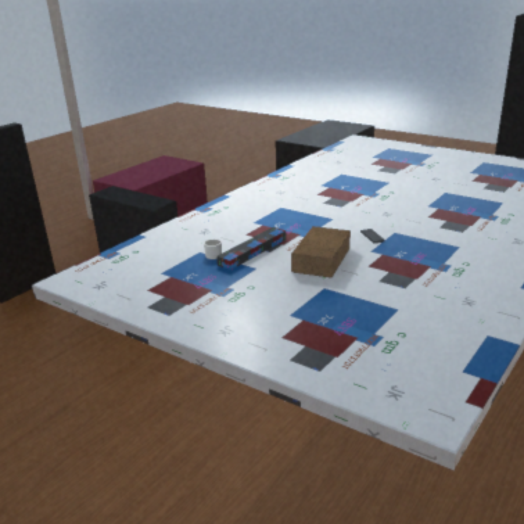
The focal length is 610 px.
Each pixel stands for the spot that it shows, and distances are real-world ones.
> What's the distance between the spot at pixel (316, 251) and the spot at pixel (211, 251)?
Around 21.3 cm.
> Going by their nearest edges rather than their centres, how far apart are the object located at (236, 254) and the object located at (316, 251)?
Around 6.0 cm.
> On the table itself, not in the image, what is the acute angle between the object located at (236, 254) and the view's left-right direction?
Around 51°.
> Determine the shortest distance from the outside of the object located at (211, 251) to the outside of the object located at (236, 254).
Around 2.0 cm.
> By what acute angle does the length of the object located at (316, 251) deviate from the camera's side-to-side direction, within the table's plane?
Around 69°.
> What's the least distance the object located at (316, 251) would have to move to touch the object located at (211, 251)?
Around 15.5 cm.
